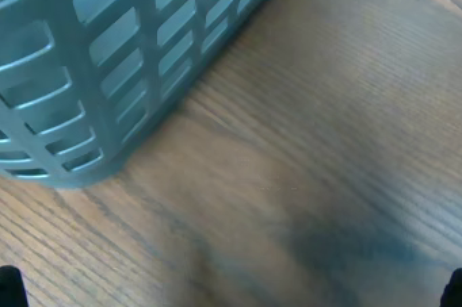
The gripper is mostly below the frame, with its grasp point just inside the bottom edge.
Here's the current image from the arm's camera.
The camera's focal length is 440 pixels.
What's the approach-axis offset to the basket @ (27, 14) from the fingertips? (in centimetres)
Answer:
The basket @ (27, 14): 4.6 cm.
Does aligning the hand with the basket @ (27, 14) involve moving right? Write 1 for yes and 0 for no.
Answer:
0
